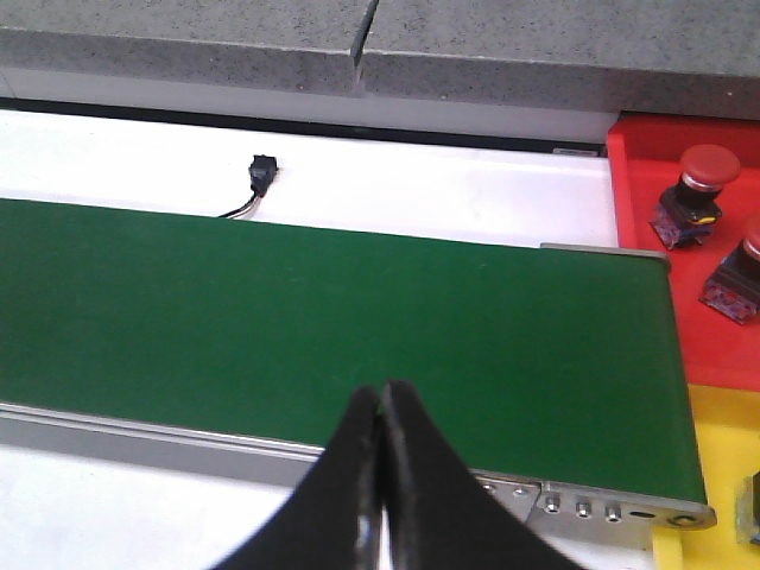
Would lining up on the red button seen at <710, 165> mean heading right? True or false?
true

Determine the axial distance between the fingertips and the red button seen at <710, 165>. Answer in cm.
about 30.8 cm

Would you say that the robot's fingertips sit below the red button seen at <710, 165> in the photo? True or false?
true

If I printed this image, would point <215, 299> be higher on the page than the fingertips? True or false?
true

